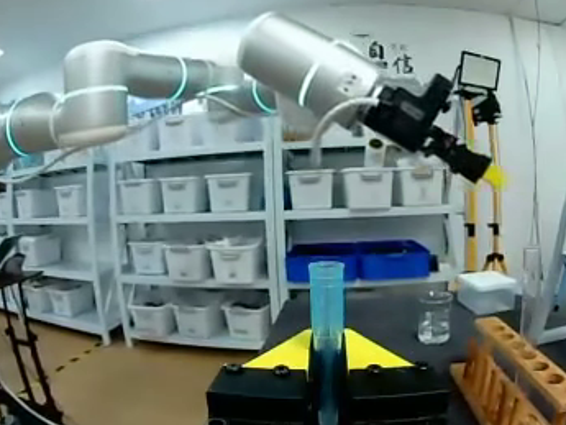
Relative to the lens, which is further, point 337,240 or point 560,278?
point 337,240

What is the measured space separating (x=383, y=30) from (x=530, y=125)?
145.3 centimetres

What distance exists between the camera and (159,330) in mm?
2221

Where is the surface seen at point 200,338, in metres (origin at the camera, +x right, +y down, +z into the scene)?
(-0.574, 0.849, 2.202)

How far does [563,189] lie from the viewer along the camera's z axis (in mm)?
2190

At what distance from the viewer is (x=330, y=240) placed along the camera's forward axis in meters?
2.553

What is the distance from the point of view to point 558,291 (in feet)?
1.345

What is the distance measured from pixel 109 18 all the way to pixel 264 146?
200.3 cm

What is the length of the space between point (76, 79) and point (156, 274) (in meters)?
2.008

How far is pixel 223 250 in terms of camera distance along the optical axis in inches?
79.77

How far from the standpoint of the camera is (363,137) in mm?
2001

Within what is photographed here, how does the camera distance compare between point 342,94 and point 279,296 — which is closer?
point 342,94

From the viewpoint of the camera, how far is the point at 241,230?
252.4 centimetres

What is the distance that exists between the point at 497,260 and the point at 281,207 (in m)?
1.440

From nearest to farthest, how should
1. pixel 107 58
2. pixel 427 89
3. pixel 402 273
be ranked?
pixel 427 89, pixel 107 58, pixel 402 273

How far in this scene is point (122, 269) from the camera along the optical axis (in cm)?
242.4

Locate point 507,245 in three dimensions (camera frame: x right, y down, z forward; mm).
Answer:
(1738, 266, 2283)

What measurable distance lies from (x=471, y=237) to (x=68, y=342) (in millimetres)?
3030

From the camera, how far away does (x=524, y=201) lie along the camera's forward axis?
2.248 m

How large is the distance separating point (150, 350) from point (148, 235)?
92.9 centimetres

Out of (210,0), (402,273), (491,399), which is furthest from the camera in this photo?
(210,0)

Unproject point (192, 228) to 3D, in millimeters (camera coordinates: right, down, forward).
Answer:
(-699, 125, 2613)
